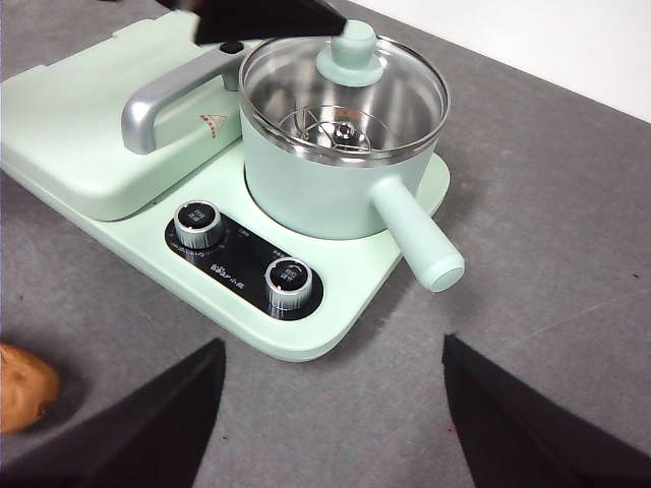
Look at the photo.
If the picture were mirrored top-to-bottom, would the cracked orange-brown potato then sit nearer the bottom edge than the chrome handle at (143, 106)? Answer: No
To line up the gripper with the cracked orange-brown potato, which way, right or left, should the cracked orange-brown potato be moved in the camera's view? Answer: Right
In a mirror-image copy of this photo, is the cracked orange-brown potato to the right or left of the lid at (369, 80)? Answer: Right
Pushing the lid away from the chrome handle: left or right, camera view? Answer: Right
Viewing this photo on a small screen that starts at the top and scrolls down, which of the lid or the cracked orange-brown potato comes into view first? Answer: The lid
